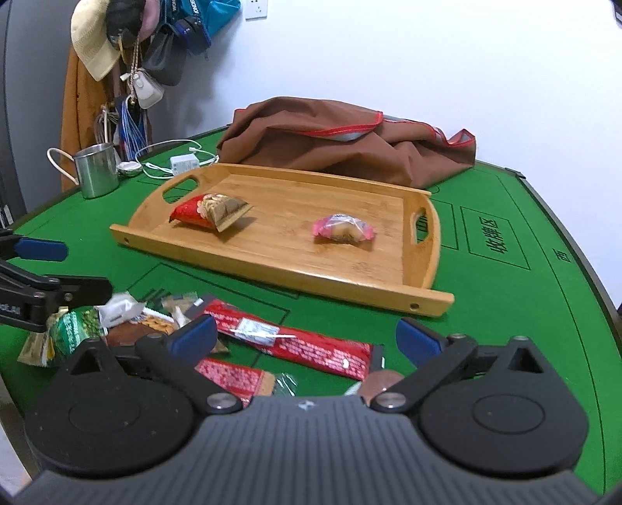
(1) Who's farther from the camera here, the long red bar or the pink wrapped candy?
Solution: pink wrapped candy
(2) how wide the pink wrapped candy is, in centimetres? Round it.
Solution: 3
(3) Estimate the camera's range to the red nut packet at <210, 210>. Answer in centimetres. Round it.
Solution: 30
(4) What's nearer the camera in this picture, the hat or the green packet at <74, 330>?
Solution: green packet
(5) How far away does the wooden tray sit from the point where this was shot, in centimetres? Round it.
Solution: 26
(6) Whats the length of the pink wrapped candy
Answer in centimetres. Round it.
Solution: 7
